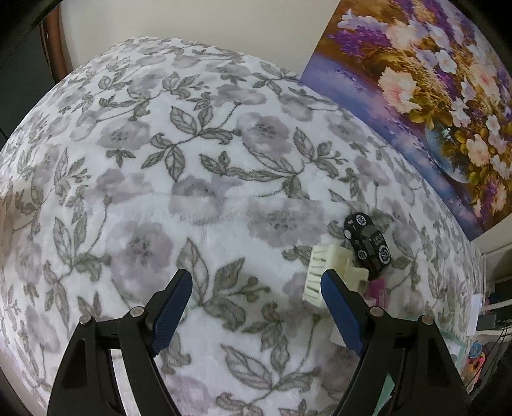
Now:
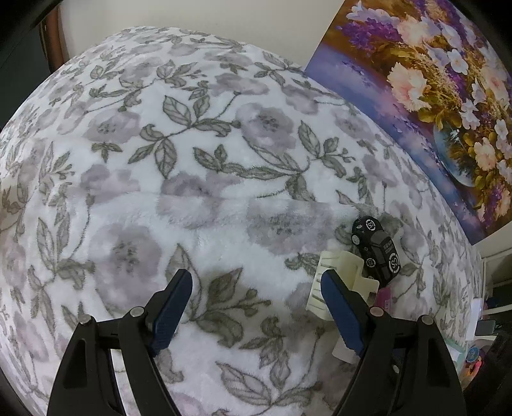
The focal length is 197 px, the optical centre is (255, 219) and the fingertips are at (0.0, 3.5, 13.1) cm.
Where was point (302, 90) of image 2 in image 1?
[298, 98]
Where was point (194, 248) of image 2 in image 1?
[201, 241]
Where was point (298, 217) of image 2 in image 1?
[293, 214]
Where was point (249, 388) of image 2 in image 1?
[251, 371]
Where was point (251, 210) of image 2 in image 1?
[250, 207]
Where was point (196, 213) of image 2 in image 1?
[203, 211]
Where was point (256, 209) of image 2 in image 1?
[255, 206]
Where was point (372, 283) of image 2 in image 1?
[362, 271]
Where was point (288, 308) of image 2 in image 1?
[286, 294]
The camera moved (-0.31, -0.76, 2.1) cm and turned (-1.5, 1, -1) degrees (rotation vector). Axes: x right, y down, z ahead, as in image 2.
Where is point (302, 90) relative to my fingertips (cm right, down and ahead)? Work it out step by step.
Same point in image 1: (298, 98)
Lens distortion: too large to triangulate
Depth by eye ≈ 22.8 cm
Right of the camera ≈ 6.7 cm
Down from the camera ≈ -18.2 cm
Offset = (right, down, depth) − fingertips = (6.7, -18.2, 22.8) − (0.0, 3.5, 13.1) = (6.7, -21.7, 9.7) cm
Between the fingers? no
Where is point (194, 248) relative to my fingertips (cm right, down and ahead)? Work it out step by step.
Same point in image 1: (201, 241)
Lens distortion: small
Without the rotation = (201, 241) rotated by (1.5, -1, 1) degrees = (197, 235)
Disparity in y = 235 − 248 = -13 px
Pixels from centre = 235 − 219 = 16 px
Depth = (focal length × move down − pixels from centre × move ahead) ÷ disparity = (197 × (-0.76) − 16 × 2.1) ÷ (-13) = (-149.72 − 33.6) ÷ (-13) = -183.32 ÷ (-13) = 14.1 cm
Right of the camera ≈ -4.6 cm
Down from the camera ≈ 2.1 cm
Offset = (right, down, depth) − fingertips = (-4.6, 2.1, 14.1) − (0.0, 3.5, 13.1) = (-4.6, -1.4, 1.0) cm
Between the fingers? no
